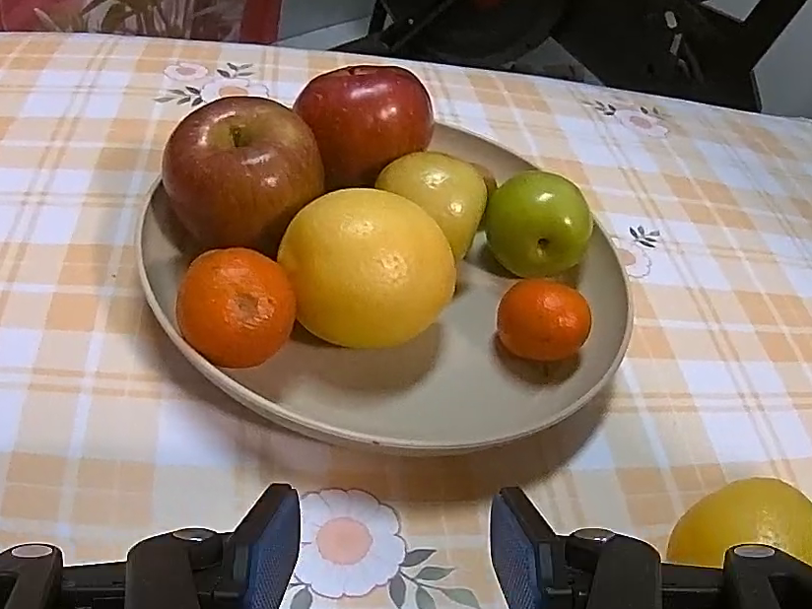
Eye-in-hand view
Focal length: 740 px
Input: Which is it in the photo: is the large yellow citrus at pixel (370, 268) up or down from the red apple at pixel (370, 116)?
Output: Down
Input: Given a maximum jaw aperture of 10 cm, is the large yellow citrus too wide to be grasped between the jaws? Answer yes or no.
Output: No
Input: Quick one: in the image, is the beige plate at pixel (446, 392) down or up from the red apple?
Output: Down
